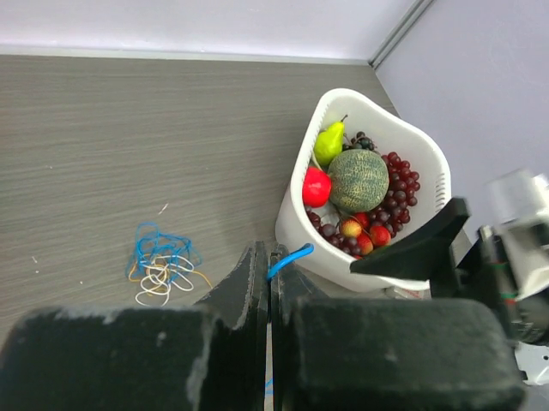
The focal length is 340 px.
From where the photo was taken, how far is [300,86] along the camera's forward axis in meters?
0.808

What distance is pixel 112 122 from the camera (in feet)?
1.895

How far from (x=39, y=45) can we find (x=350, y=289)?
2.315 feet

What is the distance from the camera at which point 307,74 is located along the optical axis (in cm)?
83.8

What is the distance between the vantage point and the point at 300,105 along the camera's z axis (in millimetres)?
780

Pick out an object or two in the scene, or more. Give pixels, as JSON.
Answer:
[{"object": "blue strand", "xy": [291, 258]}]

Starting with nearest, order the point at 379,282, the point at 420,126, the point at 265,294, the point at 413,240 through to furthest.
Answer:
the point at 265,294 → the point at 413,240 → the point at 379,282 → the point at 420,126

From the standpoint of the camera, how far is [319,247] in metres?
0.467

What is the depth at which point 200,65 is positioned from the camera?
71.3cm

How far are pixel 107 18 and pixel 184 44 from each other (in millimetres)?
157

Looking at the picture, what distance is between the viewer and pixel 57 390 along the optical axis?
0.029m

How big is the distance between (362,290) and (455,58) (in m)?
0.620

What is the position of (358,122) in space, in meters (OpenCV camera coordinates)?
(0.168, -0.172, 0.676)

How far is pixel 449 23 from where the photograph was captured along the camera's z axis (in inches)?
31.65

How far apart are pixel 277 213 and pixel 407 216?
25.0cm

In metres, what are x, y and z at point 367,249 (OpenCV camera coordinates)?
(0.161, 0.074, 0.587)

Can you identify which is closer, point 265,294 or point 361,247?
point 265,294
